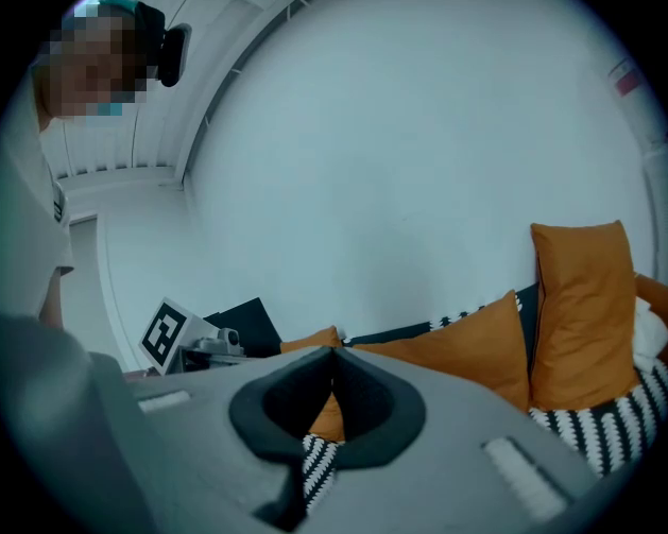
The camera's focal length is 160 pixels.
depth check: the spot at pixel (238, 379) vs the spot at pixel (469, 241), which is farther the spot at pixel (469, 241)
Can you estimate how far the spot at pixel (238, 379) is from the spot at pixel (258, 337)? approximately 1061mm
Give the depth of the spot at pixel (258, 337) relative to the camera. approximately 933mm
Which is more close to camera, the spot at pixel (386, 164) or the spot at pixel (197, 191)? the spot at pixel (386, 164)
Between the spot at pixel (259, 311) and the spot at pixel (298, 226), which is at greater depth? the spot at pixel (259, 311)
